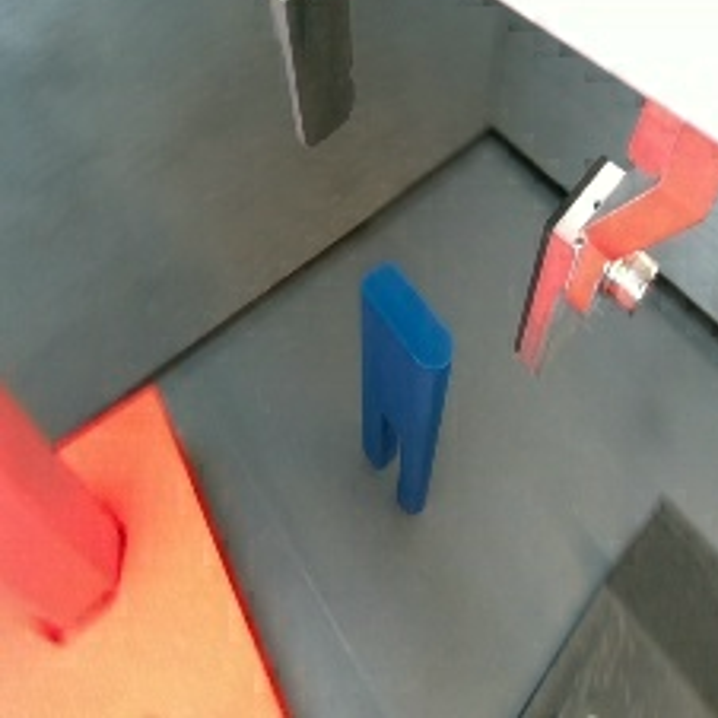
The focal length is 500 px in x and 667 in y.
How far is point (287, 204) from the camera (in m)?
0.296
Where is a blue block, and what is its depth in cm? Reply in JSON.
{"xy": [405, 351], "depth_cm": 17.0}
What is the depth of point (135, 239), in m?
0.255
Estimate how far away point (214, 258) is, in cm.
27.6
